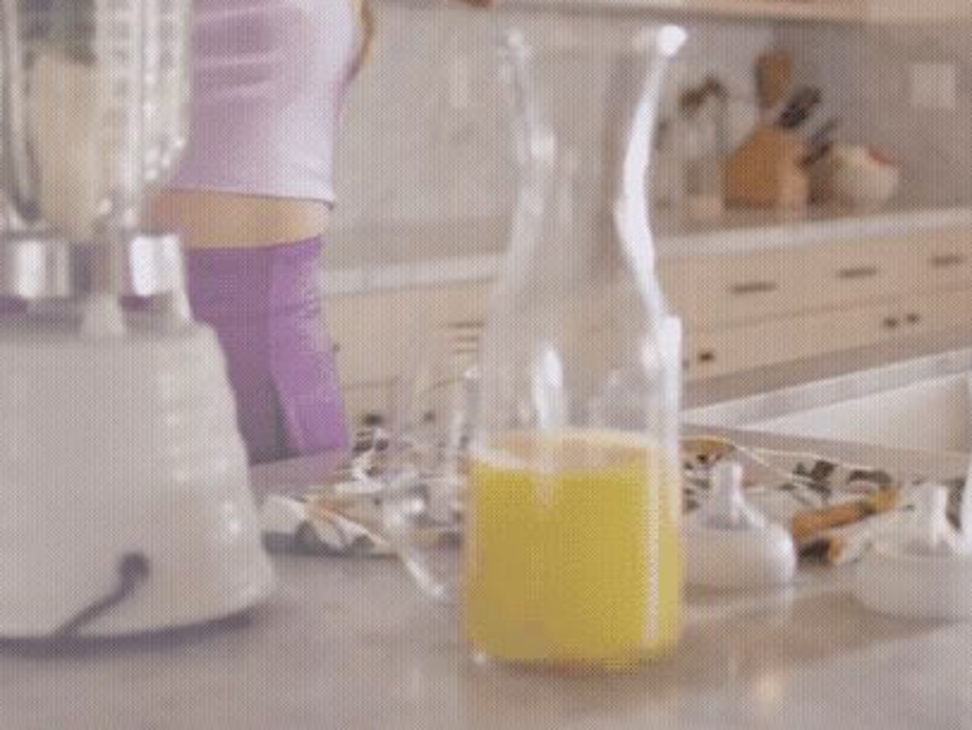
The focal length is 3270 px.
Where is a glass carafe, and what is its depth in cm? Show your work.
Location: (575, 381)
Endpoints: (566, 664), (590, 46)
Apparent size = sqrt((590 - 566)^2 + (664 - 46)^2) = 618 px
Physical size: about 25.9 cm
Distance = focal length * physical size / apparent size = 3270 * 25.9 / 618 = 137.0 cm
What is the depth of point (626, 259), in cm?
137.3
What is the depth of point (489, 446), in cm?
138.0
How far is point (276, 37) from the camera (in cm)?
200.9
